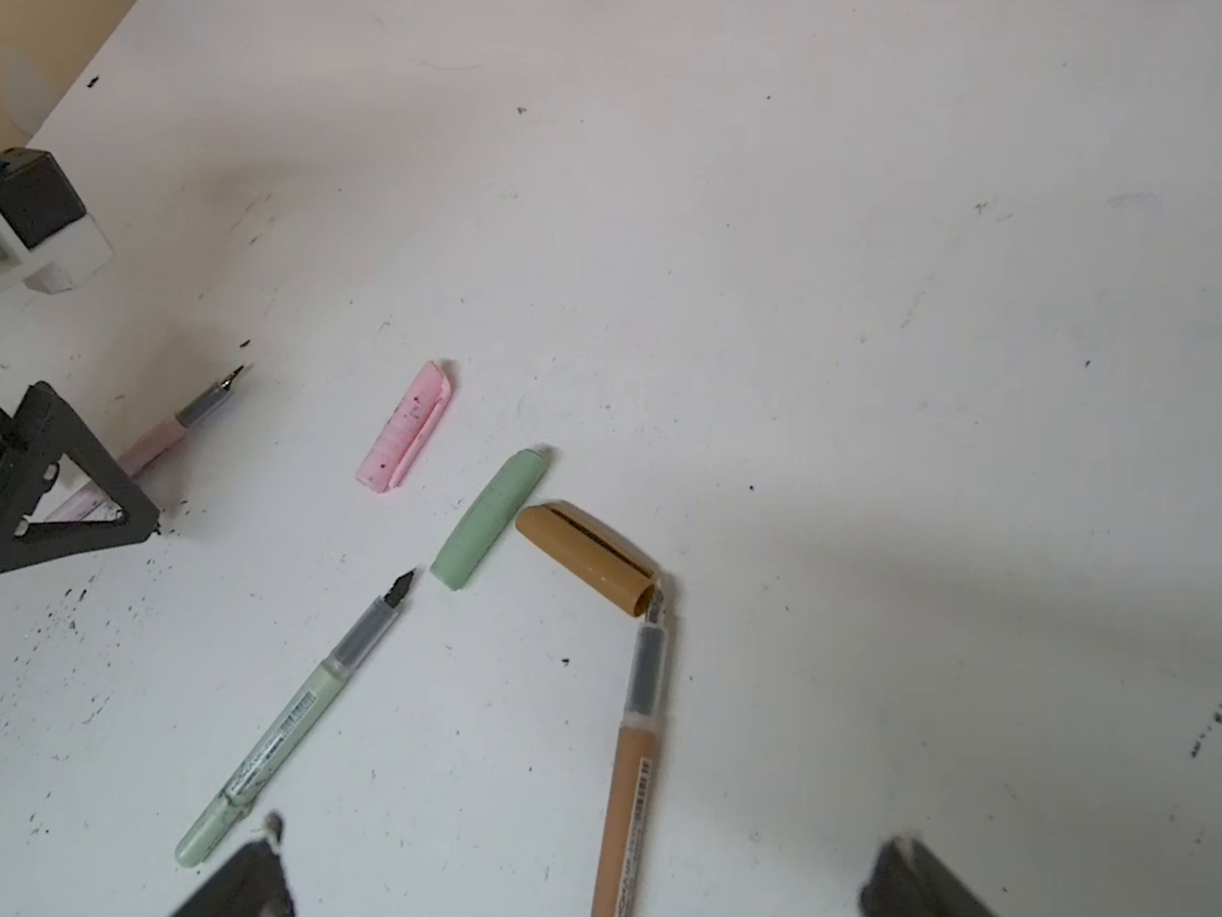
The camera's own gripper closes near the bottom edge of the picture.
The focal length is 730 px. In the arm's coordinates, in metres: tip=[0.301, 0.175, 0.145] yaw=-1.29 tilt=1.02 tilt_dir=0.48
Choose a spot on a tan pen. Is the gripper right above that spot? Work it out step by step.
Tan pen: pixel (650, 659)
Where the gripper would land: (720, 900)
Offset right in the picture ≈ -0.015 m
Offset up in the picture ≈ 0.064 m
Picture right, in the arm's axes = (cos(yaw), sin(yaw)) = (cos(-1.29), sin(-1.29)) = (0.277, -0.961)
Picture up, in the arm's axes = (-sin(yaw), cos(yaw)) = (0.961, 0.277)
Move = offset right × picture right + offset up × picture up = -0.015 × (0.277, -0.961) + 0.064 × (0.961, 0.277) = (0.057, 0.032) m
Goal = tip + move = (0.301, 0.175) + (0.057, 0.032) = (0.358, 0.207) m
Distance to move = √(0.057² + 0.032²) = 0.065 m
Lined up (within 0.02 m)? 0.065 ≥ 0.02, so no
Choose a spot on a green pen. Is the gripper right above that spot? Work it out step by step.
Green pen: pixel (236, 799)
Where the gripper would land: (720, 900)
Offset right in the picture ≈ -0.171 m
Offset up in the picture ≈ 0.032 m
Picture right, in the arm's axes = (cos(yaw), sin(yaw)) = (cos(-1.29), sin(-1.29)) = (0.277, -0.961)
Picture up, in the arm's axes = (-sin(yaw), cos(yaw)) = (0.961, 0.277)
Move = offset right × picture right + offset up × picture up = -0.171 × (0.277, -0.961) + 0.032 × (0.961, 0.277) = (-0.017, 0.173) m
Goal = tip + move = (0.301, 0.175) + (-0.017, 0.173) = (0.284, 0.348) m
Distance to move = √((-0.017)² + 0.173²) = 0.174 m
Lined up (within 0.02 m)? 0.174 ≥ 0.02, so no
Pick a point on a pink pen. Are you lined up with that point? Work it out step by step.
Pink pen: pixel (170, 432)
Where the gripper would land: (720, 900)
Offset right in the picture ≈ -0.254 m
Offset up in the picture ≈ 0.197 m
Picture right, in the arm's axes = (cos(yaw), sin(yaw)) = (cos(-1.29), sin(-1.29)) = (0.277, -0.961)
Picture up, in the arm's axes = (-sin(yaw), cos(yaw)) = (0.961, 0.277)
Move = offset right × picture right + offset up × picture up = -0.254 × (0.277, -0.961) + 0.197 × (0.961, 0.277) = (0.119, 0.299) m
Goal = tip + move = (0.301, 0.175) + (0.119, 0.299) = (0.420, 0.474) m
Distance to move = √(0.119² + 0.299²) = 0.322 m
Lined up (within 0.02 m)? 0.322 ≥ 0.02, so no
